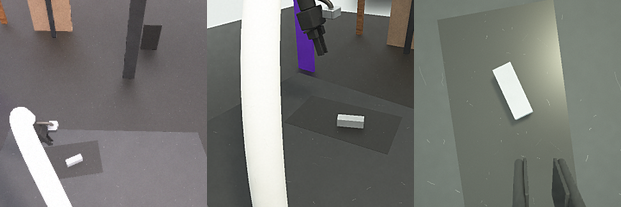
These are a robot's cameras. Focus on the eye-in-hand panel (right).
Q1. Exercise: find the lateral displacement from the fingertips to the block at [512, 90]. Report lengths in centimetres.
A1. Just about 2.2 cm to the left.

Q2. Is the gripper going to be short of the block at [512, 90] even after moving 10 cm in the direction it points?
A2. Yes

